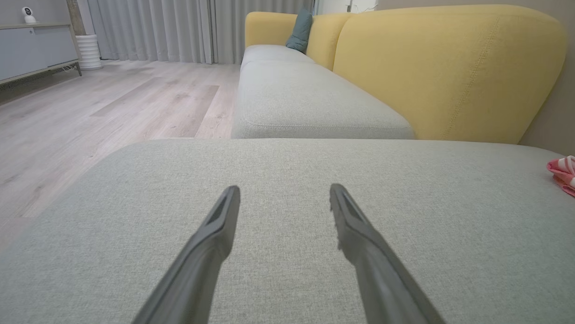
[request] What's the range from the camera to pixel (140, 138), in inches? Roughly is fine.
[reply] I'd say 48in.
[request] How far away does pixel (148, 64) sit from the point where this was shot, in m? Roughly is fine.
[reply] 3.09m from the camera.
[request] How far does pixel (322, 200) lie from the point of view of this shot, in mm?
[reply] That's 297mm.
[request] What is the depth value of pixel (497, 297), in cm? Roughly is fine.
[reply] Its depth is about 20cm.
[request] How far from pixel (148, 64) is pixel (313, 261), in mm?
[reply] Around 3742mm.
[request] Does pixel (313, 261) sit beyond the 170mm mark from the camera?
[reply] Yes.
